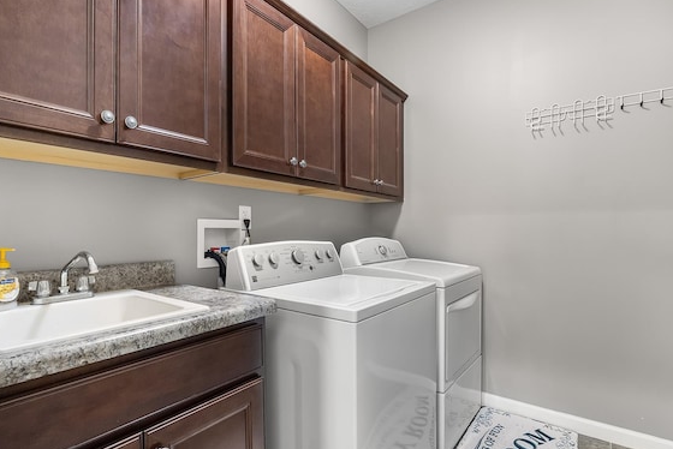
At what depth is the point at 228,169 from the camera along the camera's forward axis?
1280 mm

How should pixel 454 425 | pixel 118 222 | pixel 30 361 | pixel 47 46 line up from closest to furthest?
pixel 30 361 < pixel 47 46 < pixel 118 222 < pixel 454 425

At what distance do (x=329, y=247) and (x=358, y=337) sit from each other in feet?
2.79

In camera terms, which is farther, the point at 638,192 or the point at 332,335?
the point at 638,192

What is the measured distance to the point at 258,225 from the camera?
6.04 feet

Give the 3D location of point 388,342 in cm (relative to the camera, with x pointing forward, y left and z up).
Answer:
(120, -18, -41)

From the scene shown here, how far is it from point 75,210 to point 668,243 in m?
2.63

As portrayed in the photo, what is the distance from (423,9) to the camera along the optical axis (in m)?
2.54

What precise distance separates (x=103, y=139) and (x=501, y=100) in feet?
7.24

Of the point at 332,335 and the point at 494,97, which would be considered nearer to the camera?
the point at 332,335

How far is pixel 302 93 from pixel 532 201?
4.97 feet

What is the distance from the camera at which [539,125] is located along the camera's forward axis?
2133 mm

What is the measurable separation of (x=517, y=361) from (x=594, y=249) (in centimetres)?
80

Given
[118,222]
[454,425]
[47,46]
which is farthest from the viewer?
[454,425]

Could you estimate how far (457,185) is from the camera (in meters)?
2.39

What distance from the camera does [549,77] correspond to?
211cm

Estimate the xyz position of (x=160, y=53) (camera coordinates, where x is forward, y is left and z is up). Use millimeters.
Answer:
(1039, 539, 522)

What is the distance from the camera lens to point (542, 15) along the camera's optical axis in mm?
2141

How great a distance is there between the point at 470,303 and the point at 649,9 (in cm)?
175

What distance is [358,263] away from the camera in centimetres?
203

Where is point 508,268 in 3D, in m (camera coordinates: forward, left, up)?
(2.22, -1.07, -0.28)

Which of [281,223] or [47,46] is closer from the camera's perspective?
[47,46]

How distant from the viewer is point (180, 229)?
1.46 metres
